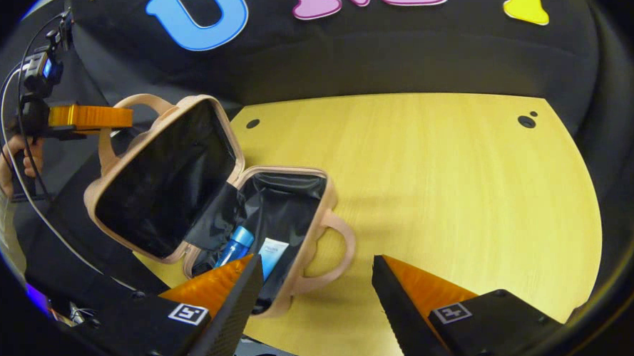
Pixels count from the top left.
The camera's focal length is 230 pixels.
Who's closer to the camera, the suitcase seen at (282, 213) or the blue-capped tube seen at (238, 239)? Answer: Pretty sure it's the blue-capped tube.
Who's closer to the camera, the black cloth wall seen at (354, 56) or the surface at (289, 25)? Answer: Pretty sure it's the surface at (289, 25).
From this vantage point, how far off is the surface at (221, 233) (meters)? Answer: Approximately 0.445 meters.
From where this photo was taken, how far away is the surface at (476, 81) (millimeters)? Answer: About 451 millimeters.
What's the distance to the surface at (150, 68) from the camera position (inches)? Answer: Somewhere near 19.3 inches.
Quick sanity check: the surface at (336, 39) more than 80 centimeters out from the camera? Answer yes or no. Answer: no
